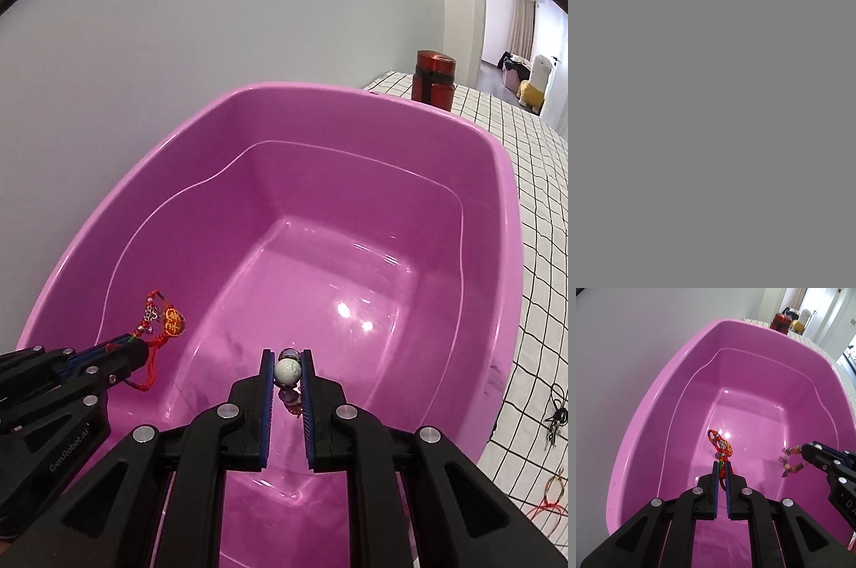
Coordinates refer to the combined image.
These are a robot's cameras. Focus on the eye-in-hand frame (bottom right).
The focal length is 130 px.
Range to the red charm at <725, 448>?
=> 5.6 inches
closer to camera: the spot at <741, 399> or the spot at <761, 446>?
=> the spot at <761, 446>
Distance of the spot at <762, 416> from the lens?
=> 12.2 inches
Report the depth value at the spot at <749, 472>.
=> 9.9 inches
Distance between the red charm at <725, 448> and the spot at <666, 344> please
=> 7.7 inches
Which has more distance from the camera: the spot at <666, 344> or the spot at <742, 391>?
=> the spot at <742, 391>
